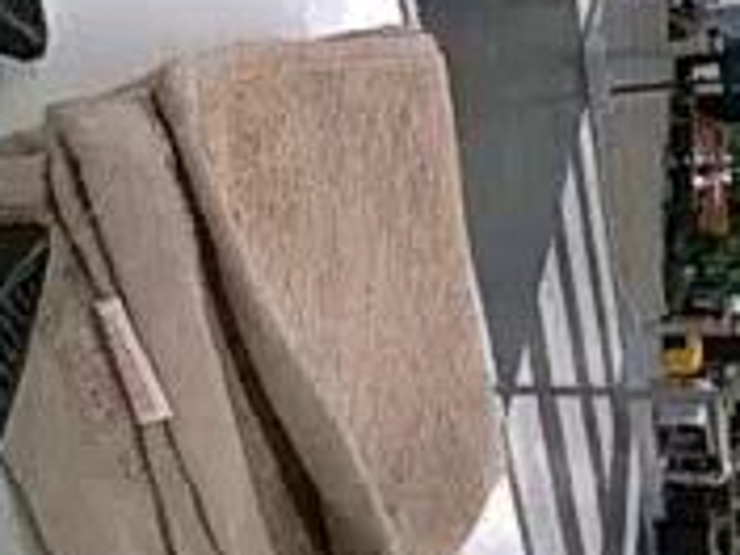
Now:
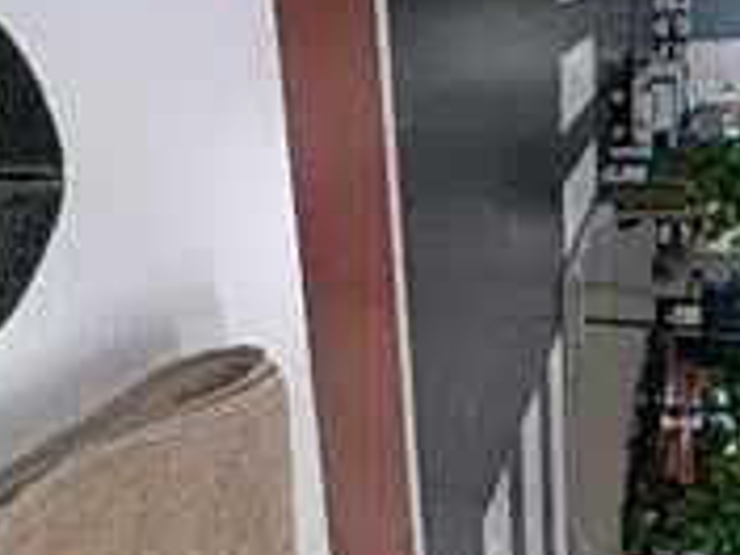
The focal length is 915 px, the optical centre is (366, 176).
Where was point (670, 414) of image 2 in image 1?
[700, 172]
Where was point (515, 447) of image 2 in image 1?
[557, 222]
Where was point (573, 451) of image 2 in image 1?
[612, 221]
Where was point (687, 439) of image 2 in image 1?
[719, 194]
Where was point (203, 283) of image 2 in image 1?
out of view
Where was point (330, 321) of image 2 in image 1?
hidden
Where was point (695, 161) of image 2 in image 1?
out of view
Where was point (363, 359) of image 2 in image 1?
hidden
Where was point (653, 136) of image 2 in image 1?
out of view
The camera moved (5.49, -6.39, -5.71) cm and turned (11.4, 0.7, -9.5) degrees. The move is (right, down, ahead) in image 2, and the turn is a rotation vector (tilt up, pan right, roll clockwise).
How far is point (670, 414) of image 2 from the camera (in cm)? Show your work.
Same point in image 1: (700, 172)
Lens distortion: small
Corrected for the turn = (700, 172) rotated by (-11.4, -0.7, 9.5) degrees = (676, 411)
Parallax in x = 676 − 670 = 6 px, too small to triangulate
Depth ≈ 1076.4 cm
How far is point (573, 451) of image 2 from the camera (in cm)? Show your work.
Same point in image 1: (612, 221)
Lens distortion: small
Corrected for the turn = (612, 221) rotated by (-11.4, -0.7, 9.5) degrees = (582, 448)
Parallax in x = 582 − 573 = 9 px, too small to triangulate
Depth ≈ 678.9 cm
